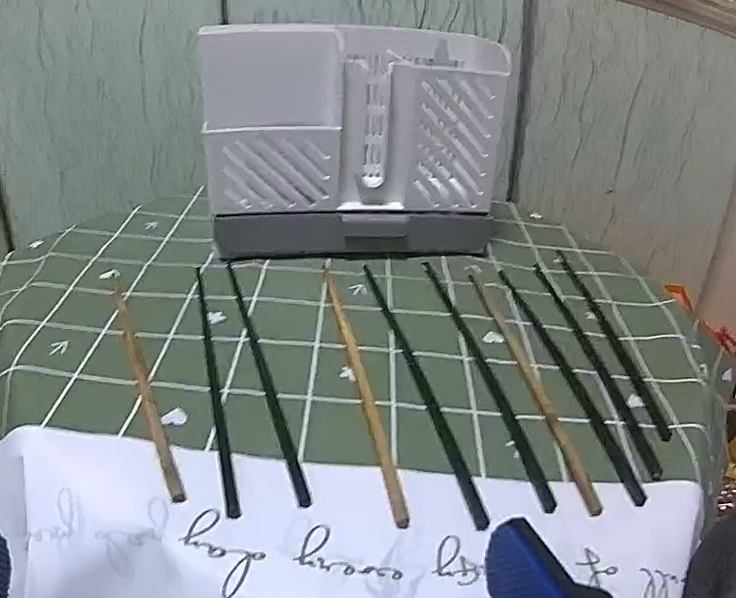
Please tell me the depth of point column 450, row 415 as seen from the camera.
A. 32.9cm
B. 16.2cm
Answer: A. 32.9cm
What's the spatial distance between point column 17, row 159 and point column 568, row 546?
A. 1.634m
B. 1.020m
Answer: B. 1.020m
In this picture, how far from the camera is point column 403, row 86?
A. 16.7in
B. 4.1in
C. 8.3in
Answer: A. 16.7in
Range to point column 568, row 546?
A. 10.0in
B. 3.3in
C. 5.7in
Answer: A. 10.0in
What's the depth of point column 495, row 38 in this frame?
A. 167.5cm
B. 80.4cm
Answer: B. 80.4cm
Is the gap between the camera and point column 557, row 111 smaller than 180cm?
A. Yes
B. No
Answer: A. Yes
